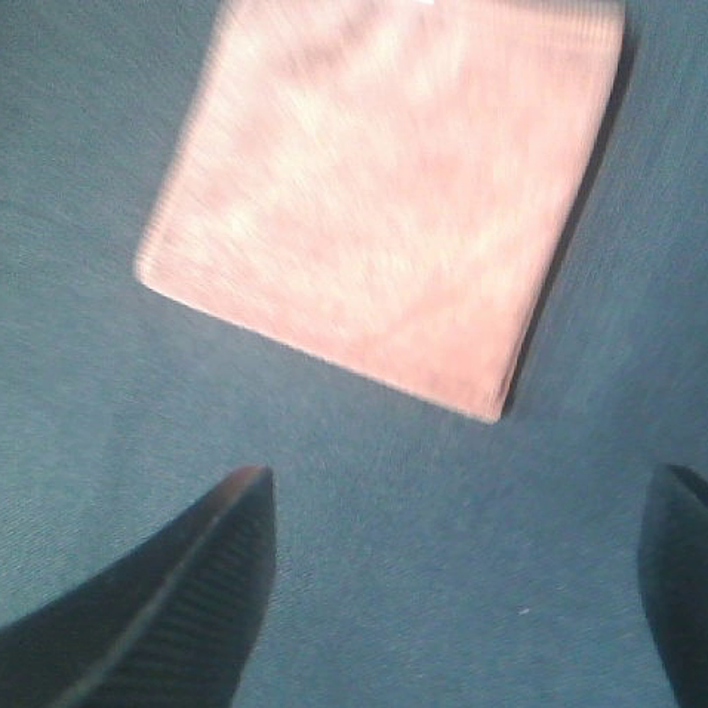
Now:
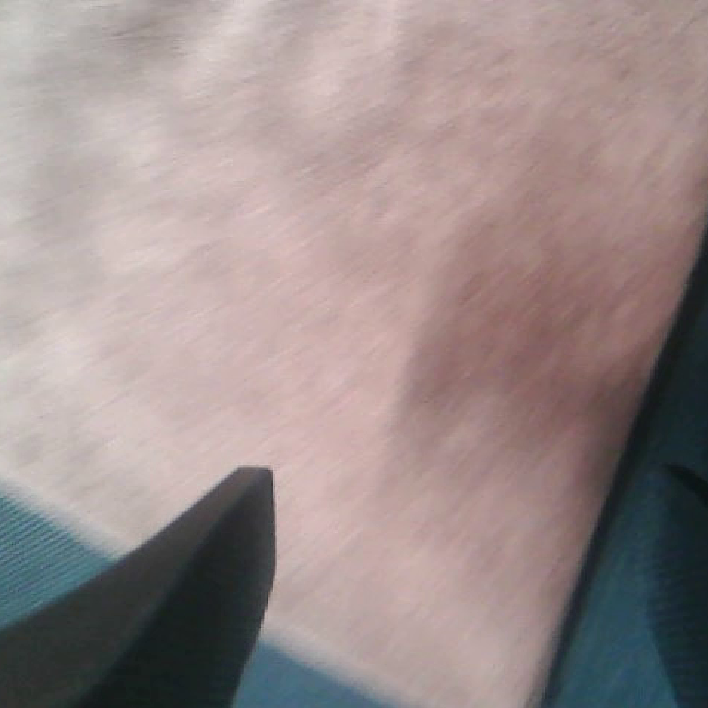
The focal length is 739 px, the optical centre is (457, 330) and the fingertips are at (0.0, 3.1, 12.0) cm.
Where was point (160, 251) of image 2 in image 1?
[312, 164]
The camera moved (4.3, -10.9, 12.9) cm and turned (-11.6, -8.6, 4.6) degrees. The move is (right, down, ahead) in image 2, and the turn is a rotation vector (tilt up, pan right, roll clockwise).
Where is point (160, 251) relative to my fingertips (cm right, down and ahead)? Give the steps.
In image 1: (312, 164)
Lens distortion: small
Corrected for the turn = (312, 164) rotated by (11.6, 8.6, -4.6) degrees = (400, 11)
Parallax in x = 400 - 160 = 240 px
Pixels from centre = 400 - 457 = -57 px
Depth = (focal length · move right - pixels from centre · move ahead) / parallax = (739 · 4.3 - (-57) · 12.9) / 240 = (3177.7 - (-735.3)) / 240 = 3913 / 240 = 16.3 cm
Right of the camera = (x - centre x) · depth / focal length = (160 - 457) · 16.3 / 739 = -6.6 cm
Down from the camera = (y - centre y) · depth / focal length = (251 - 330) · 16.3 / 739 = -1.7 cm
Offset = (right, down, depth) - fingertips = (-6.6, -1.7, 16.3) - (0.0, 3.1, 12.0) = (-6.6, -4.8, 4.3) cm
Between the fingers? no
